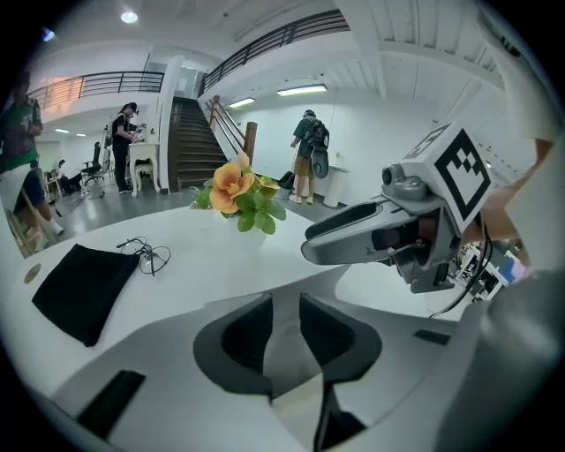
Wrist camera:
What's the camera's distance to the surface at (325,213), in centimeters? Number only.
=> 209.0
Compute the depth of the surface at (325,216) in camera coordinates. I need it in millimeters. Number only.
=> 1951
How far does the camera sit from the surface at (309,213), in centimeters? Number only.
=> 194.0
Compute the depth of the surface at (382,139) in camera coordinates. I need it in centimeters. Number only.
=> 185.5
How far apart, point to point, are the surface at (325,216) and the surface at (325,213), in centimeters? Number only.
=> 16.2
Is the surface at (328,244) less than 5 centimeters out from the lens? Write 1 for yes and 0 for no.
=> 0
